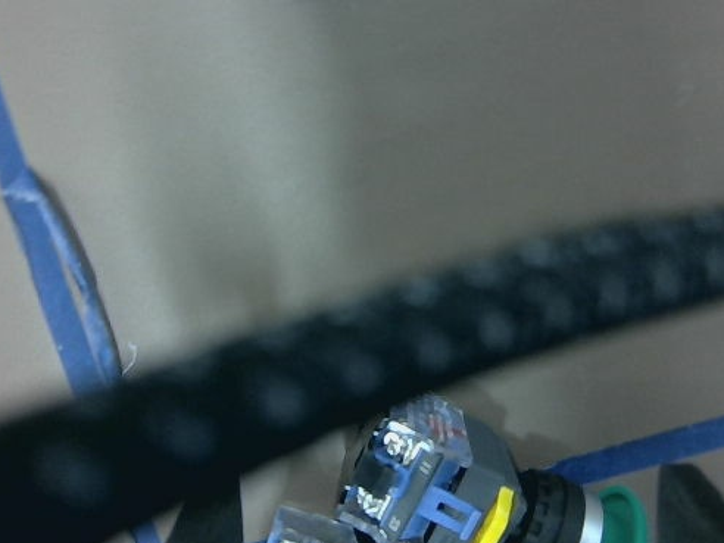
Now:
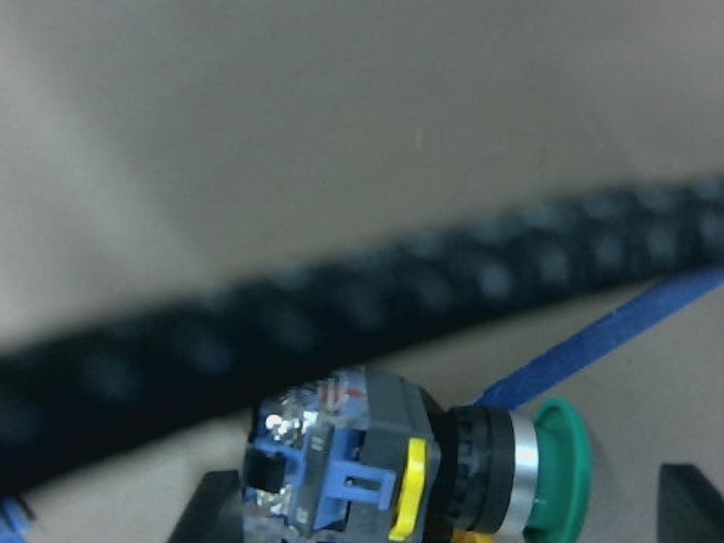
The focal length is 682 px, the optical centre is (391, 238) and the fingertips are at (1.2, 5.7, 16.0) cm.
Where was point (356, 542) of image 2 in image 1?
out of view
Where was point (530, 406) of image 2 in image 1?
[595, 487]
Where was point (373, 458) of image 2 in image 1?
[466, 493]
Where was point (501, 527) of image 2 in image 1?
out of view
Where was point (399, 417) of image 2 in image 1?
[495, 465]
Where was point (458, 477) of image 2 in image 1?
[529, 532]
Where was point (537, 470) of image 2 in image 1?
out of view
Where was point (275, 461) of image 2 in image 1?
[386, 471]
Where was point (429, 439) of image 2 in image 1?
[517, 491]
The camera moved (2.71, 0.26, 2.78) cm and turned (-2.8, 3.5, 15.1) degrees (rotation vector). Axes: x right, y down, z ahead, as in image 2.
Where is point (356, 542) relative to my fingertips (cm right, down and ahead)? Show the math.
Match in image 1: out of view, so can't triangulate
Estimated depth ≈ 15.0 cm
Right of the camera = (x − centre x) × depth / focal length = (356 − 391) × 15.0 / 682 = -0.8 cm
Down from the camera = (y − centre y) × depth / focal length = (542 − 238) × 15.0 / 682 = 6.7 cm
From the fingertips = (right, down, depth) − fingertips = (-0.8, 6.7, 15.0) − (1.2, 5.7, 16.0) = (-2.0, 1.0, -1.0) cm
Between the fingers? maybe
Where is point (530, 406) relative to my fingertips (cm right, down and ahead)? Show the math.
Match in image 1: (595, 487)
Lens distortion: small
Without the rotation = (595, 487) rotated by (2.8, -3.5, -15.1) degrees = (599, 392)
Parallax in x = 599 − 530 = 69 px
Pixels from centre = 599 − 391 = 208 px
Depth = (focal length × move right − pixels from centre × move ahead) / parallax = (682 × 2.71 − 208 × 2.78) / 69 = (1848.22 − 578.24) / 69 = 1269.98 / 69 = 18.4 cm
Right of the camera = (x − centre x) × depth / focal length = (530 − 391) × 18.4 / 682 = 3.8 cm
Down from the camera = (y − centre y) × depth / focal length = (406 − 238) × 18.4 / 682 = 4.5 cm
From the fingertips = (right, down, depth) − fingertips = (3.8, 4.5, 18.4) − (1.2, 5.7, 16.0) = (2.6, -1.2, 2.4) cm
Between the fingers? no
